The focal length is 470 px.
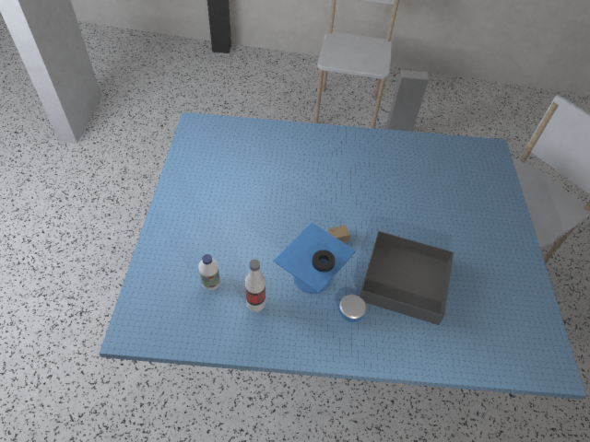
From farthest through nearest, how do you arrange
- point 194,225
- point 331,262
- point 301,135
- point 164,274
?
point 301,135
point 194,225
point 164,274
point 331,262

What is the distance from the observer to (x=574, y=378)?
1.411 meters

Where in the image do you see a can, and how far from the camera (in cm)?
[352,308], 148.3 cm

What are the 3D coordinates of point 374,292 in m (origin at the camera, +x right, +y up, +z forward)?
(0.263, -0.235, 1.559)

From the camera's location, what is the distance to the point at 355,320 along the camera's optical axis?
4.852 feet

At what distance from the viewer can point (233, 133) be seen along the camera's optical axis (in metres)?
2.012

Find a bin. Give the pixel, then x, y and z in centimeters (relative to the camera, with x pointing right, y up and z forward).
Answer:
(408, 277), at (38.6, -19.2, 160.1)

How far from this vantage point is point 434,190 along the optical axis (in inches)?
73.45

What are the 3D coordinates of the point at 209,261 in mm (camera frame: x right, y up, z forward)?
(-260, -125, 1440)

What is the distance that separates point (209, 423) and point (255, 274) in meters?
0.974

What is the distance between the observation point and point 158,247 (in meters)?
1.631

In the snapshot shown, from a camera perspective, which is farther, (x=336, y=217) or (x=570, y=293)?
(x=570, y=293)

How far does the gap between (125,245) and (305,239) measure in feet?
4.532

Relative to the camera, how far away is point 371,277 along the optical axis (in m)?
1.594

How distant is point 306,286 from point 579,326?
1629 millimetres

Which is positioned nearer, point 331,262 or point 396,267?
point 331,262

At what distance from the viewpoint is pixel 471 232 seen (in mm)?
1741

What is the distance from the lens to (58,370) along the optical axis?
6.871 ft

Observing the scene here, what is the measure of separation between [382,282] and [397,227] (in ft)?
0.824

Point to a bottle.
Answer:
(209, 273)
